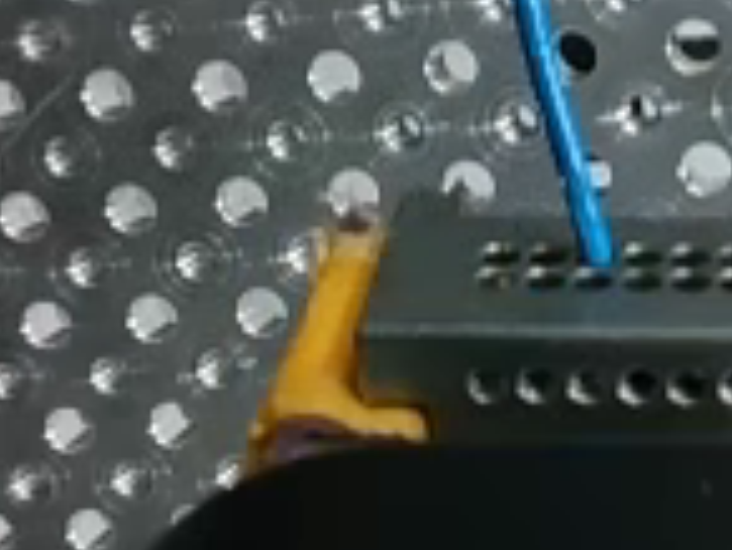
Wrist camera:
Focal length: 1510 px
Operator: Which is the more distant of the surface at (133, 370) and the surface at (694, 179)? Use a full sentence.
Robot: Comparing how far the surface at (133, 370) and the surface at (694, 179) are from the camera, the farther is the surface at (133, 370).
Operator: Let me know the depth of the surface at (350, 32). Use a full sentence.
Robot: Seen from the camera, the surface at (350, 32) lies at a depth of 9.9 inches.
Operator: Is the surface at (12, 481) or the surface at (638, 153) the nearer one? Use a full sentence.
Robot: Looking at the surface at (12, 481) and the surface at (638, 153), what sits nearer the lens is the surface at (638, 153).
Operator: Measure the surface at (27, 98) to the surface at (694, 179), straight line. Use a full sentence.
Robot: The straight-line distance between the surface at (27, 98) and the surface at (694, 179) is 4.5 inches.
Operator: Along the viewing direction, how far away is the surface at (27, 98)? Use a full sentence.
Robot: The distance between the lens and the surface at (27, 98) is 10.8 inches.
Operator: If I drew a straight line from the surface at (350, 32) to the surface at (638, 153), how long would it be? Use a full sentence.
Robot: The real-world distance between the surface at (350, 32) and the surface at (638, 153) is approximately 2.0 inches.
